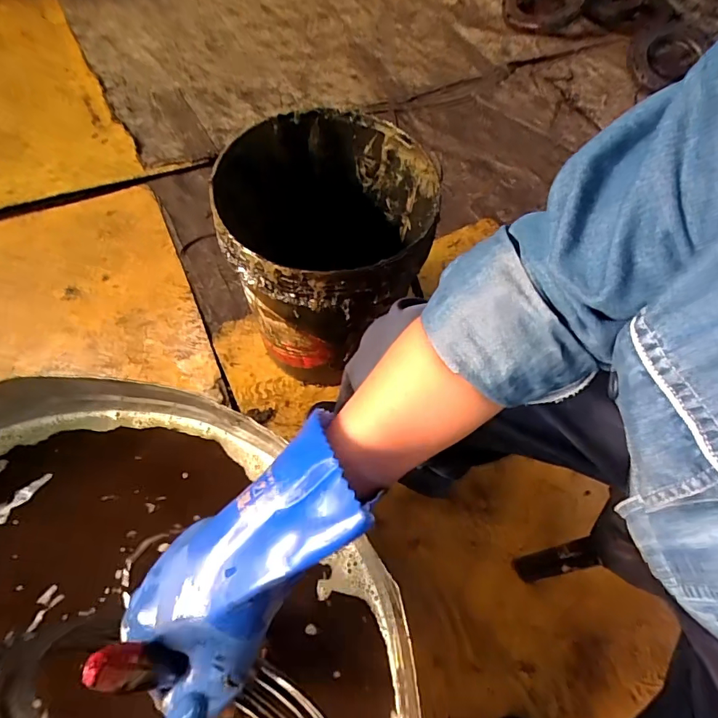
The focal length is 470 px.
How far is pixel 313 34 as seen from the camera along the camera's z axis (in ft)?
3.507

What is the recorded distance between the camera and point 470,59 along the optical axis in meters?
1.075

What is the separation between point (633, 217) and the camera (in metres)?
0.221

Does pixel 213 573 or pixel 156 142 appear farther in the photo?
pixel 156 142

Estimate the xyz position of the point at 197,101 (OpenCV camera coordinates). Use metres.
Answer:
(-0.376, -0.597, 1.087)

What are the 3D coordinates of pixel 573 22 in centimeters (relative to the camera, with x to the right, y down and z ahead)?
(55.6, -87.2, 121.1)

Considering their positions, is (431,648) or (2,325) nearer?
(431,648)

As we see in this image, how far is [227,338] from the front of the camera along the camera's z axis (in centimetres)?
84.9

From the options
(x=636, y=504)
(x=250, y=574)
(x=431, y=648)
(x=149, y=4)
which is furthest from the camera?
(x=149, y=4)

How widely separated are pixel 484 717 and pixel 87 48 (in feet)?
5.744

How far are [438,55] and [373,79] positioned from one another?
0.565 feet

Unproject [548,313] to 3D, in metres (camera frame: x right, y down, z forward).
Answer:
(0.111, -0.027, 0.274)

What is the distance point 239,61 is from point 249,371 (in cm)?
80.0

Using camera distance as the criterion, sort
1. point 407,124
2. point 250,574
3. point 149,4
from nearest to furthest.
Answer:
1. point 250,574
2. point 407,124
3. point 149,4

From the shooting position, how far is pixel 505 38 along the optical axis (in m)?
1.099

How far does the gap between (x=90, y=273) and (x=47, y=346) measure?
16.9cm

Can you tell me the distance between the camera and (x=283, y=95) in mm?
1036

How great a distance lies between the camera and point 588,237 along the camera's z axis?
9.91 inches

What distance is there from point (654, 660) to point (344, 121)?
2.817ft

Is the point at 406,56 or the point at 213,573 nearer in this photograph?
the point at 213,573

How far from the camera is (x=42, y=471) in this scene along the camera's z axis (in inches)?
18.17

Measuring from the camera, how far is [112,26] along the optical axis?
1.308m

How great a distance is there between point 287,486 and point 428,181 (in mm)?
484
